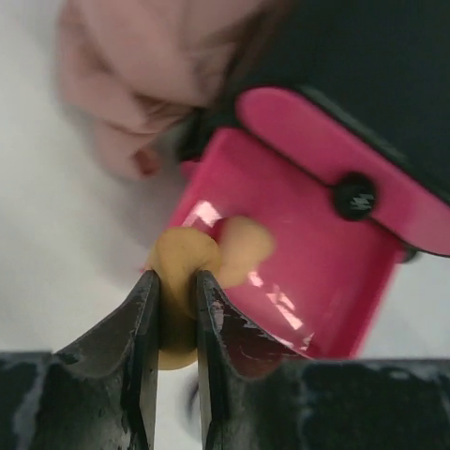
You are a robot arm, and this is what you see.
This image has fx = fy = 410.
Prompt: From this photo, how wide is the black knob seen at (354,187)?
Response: About 2.5 centimeters

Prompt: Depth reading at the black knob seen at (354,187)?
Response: About 23.7 centimeters

